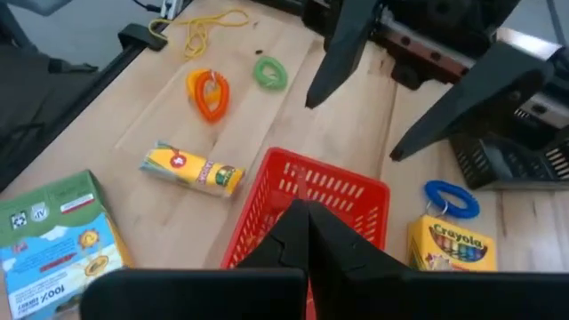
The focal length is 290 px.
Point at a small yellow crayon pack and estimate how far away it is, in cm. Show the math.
Location: (202, 174)
Edge pixels: (147, 155), (237, 185)
Apparent span = √((237 - 147)² + (185 - 155)²) = 95 px
Physical span ≈ 9.2 cm
Depth = focal length × physical span / apparent span = 290 × 9.2 / 95 = 28.1 cm
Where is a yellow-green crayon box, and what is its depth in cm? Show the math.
Location: (447, 248)
Edge pixels: (408, 243), (493, 243)
Apparent span = 493 - 408 = 85 px
Physical span ≈ 8.0 cm
Depth = focal length × physical span / apparent span = 290 × 8.0 / 85 = 27.3 cm
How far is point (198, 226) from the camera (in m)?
0.271
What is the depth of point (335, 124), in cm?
35.9
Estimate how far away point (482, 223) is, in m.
0.316
